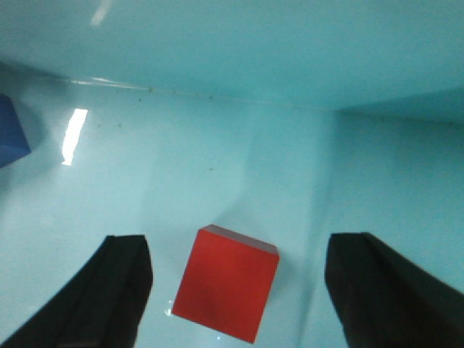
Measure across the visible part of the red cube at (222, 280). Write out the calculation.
True size ≈ 3.7 cm
Opposite edges: (185, 267), (268, 296)
Size in pixels = √((268 - 185)² + (296 - 267)²) = 88 px
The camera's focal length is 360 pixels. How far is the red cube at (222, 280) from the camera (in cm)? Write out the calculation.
Depth = focal length × true size / size in pixels = 360 × 3.7 / 88 = 15.1 cm
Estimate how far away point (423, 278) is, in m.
0.08
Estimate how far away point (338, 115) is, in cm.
19.2
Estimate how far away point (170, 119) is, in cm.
19.9
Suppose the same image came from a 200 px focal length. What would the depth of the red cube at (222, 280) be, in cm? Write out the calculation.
Depth = focal length × true size / size in pixels = 200 × 3.7 / 88 = 8.4 cm
